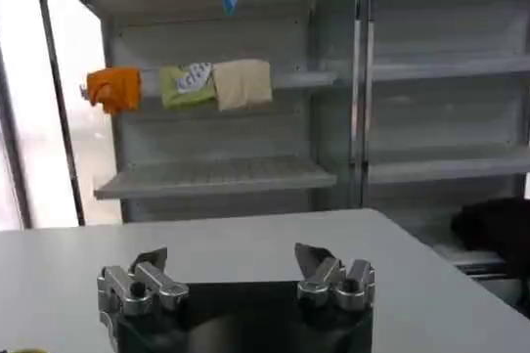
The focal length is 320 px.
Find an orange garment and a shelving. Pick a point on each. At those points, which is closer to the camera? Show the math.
Orange garment: pixel (114, 84), depth ≈ 107.5 cm
Shelving: pixel (240, 175), depth ≈ 124.6 cm
Comparison: 107.5 < 124.6
Closer to the camera: orange garment
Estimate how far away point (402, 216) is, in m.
1.58
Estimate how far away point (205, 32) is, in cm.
143.3
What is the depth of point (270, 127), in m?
1.50
